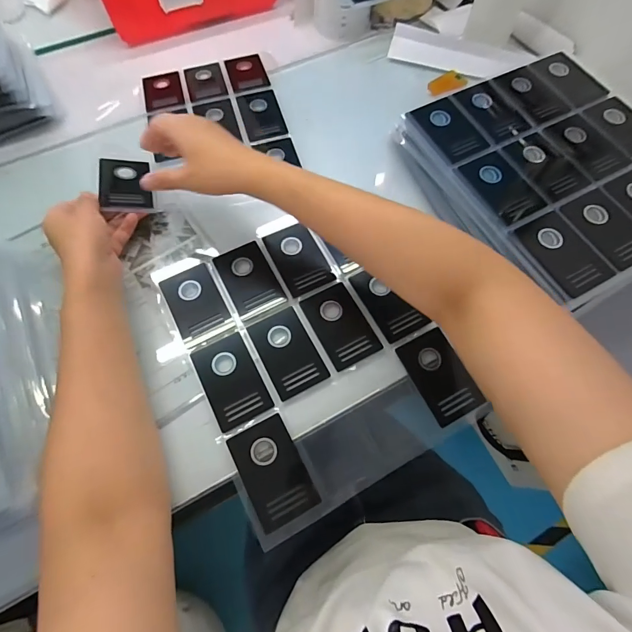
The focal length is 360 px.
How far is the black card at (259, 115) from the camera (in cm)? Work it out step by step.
Edges: (254, 92), (269, 138)
Actual size ≈ 6.9 cm
Size in the image = √((269 - 254)² + (138 - 92)²) = 48 px
Distance from the camera = focal length × actual size / size in the image = 360 × 6.9 / 48 = 51.8 cm
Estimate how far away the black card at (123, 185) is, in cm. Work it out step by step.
Edges: (98, 194), (153, 194)
Actual size ≈ 6.7 cm
Size in the image = 153 - 98 = 55 px
Distance from the camera = focal length × actual size / size in the image = 360 × 6.7 / 55 = 43.9 cm
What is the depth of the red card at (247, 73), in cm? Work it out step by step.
Edges: (228, 77), (265, 69)
Actual size ≈ 5.8 cm
Size in the image = √((265 - 228)² + (77 - 69)²) = 38 px
Distance from the camera = focal length × actual size / size in the image = 360 × 5.8 / 38 = 54.9 cm
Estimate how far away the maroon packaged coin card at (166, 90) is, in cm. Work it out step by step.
Edges: (143, 96), (182, 89)
Actual size ≈ 5.9 cm
Size in the image = √((182 - 143)² + (96 - 89)²) = 40 px
Distance from the camera = focal length × actual size / size in the image = 360 × 5.9 / 40 = 53.1 cm
